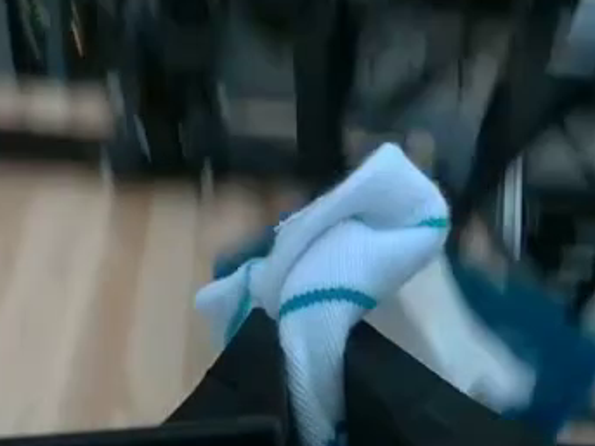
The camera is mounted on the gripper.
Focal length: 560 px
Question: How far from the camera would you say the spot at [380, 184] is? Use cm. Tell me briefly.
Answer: Maybe 10.7 centimeters.

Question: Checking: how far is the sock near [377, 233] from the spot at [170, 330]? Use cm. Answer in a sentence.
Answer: I get 36.4 centimeters.

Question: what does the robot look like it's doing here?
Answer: It seems to be picking up and moving a piece of fabric.

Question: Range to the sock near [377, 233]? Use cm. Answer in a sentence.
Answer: That's 10.6 centimeters.

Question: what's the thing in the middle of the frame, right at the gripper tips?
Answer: It's a white ribbed fabric item with teal stripes, likely a sock.

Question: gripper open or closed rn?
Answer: Closed on the item it's holding

